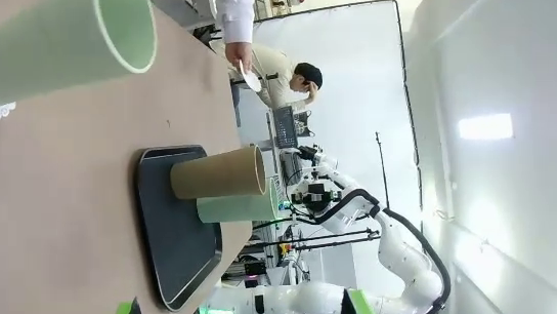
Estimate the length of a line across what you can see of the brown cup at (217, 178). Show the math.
Real span ≈ 6.9 cm
Opposite edges: (214, 155), (220, 196)
Span in the image = √((220 - 214)² + (196 - 155)²) = 41 px
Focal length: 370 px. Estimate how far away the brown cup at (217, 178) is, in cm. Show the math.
Distance = focal length · real span / span in the image = 370 · 6.9 / 41 = 62.3 cm
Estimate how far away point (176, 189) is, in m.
0.637
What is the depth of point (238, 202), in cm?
72.1
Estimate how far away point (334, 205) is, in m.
1.101
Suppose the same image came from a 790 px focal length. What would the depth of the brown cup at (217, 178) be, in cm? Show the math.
Distance = focal length · real span / span in the image = 790 · 6.9 / 41 = 133.0 cm
